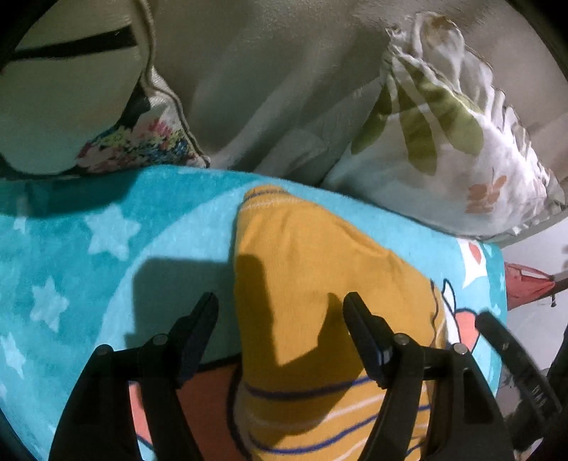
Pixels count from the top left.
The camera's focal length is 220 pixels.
> Depth ordering question: the yellow striped garment @ (319,255) in front of the spot at pixel (152,154) relative to the camera? Write 1 for yes and 0 for no.
1
> Calculate the distance from the yellow striped garment @ (319,255) to the spot at pixel (152,154). Reply in plain English.
About 17.4 cm apart.
> Estimate the real-world distance between the spot at pixel (138,144) and the spot at pixel (287,392). Reply in plain English.
I'd say 21.0 cm.
> Which has the larger distance to the camera, the spot at pixel (376,299) or the spot at pixel (287,392)? Reply in plain English.
Farther: the spot at pixel (376,299)
